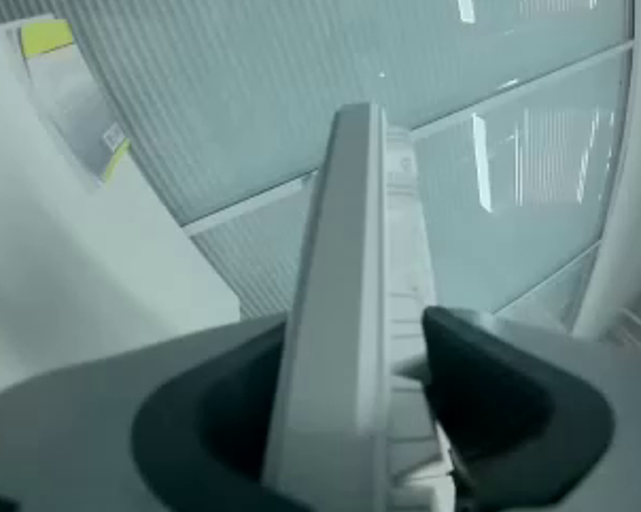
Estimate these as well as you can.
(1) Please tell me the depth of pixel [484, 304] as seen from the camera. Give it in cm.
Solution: 79
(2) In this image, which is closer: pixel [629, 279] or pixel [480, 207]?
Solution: pixel [480, 207]
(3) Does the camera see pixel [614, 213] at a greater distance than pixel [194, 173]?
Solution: yes
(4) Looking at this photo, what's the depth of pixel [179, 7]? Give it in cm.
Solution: 31
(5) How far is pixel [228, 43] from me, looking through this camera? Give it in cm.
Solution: 34
